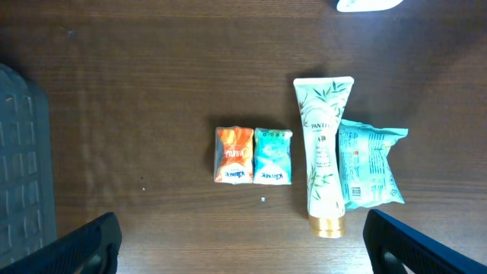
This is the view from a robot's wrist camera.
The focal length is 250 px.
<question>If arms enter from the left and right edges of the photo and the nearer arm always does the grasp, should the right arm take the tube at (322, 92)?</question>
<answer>yes</answer>
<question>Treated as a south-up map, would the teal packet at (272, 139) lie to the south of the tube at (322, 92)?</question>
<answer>no</answer>
